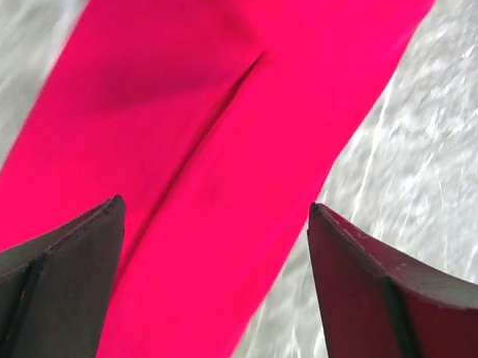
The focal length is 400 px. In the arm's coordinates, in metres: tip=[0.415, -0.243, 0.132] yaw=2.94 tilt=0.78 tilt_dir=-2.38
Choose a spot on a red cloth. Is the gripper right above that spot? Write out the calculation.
Red cloth: pixel (245, 35)
Going straight down, the gripper lands at: (134, 148)
Offset right in the image ≈ 0.073 m
Offset up in the image ≈ 0.066 m
Image right, in the arm's axes = (cos(yaw), sin(yaw)) = (cos(2.94), sin(2.94)) = (-0.980, 0.200)
Image up, in the arm's axes = (-sin(yaw), cos(yaw)) = (-0.200, -0.980)
Move = offset right × image right + offset up × image up = 0.073 × (-0.980, 0.200) + 0.066 × (-0.200, -0.980) = (-0.085, -0.050) m
Target = tip + move = (0.415, -0.243) + (-0.085, -0.050) = (0.330, -0.293) m
Length of the move = √((-0.085)² + (-0.050)²) = 0.099 m
Lined up (within 0.02 m)? 0.099 ≥ 0.02, so no
